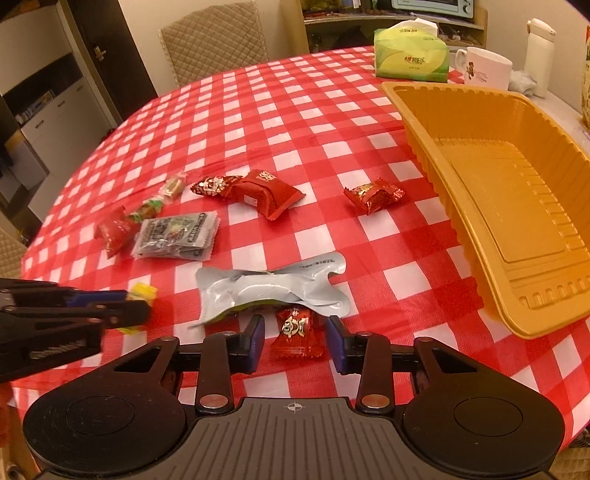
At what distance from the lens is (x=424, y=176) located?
0.243 m

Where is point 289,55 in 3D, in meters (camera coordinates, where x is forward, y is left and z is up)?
(1.143, 0.024, 1.023)

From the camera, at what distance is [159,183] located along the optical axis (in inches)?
12.10

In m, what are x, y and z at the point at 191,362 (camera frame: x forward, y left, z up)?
(0.085, 0.035, -0.037)

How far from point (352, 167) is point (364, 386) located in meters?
0.236

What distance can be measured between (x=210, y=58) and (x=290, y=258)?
1.164 metres

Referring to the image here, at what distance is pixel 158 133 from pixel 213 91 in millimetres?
161

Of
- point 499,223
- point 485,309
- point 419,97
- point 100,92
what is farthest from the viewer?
point 100,92

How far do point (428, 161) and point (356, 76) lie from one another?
31.0 centimetres

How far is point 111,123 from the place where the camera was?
93.04 inches

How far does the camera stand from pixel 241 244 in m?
0.231

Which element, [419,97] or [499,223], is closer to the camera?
[499,223]

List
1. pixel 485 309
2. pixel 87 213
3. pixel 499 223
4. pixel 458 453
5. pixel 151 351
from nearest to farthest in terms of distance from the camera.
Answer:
pixel 458 453 → pixel 151 351 → pixel 485 309 → pixel 499 223 → pixel 87 213

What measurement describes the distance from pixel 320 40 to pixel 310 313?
1441 mm

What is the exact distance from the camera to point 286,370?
162 millimetres

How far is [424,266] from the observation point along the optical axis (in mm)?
188

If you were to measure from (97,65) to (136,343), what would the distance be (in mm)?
3366

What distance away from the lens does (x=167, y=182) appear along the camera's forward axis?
0.288 meters

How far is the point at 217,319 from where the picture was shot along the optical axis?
0.595 ft

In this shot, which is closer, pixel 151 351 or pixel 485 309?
pixel 151 351

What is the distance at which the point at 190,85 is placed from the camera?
0.549 m

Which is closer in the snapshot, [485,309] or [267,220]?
[485,309]

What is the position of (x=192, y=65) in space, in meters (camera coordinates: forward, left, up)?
(0.925, 0.441, 0.819)
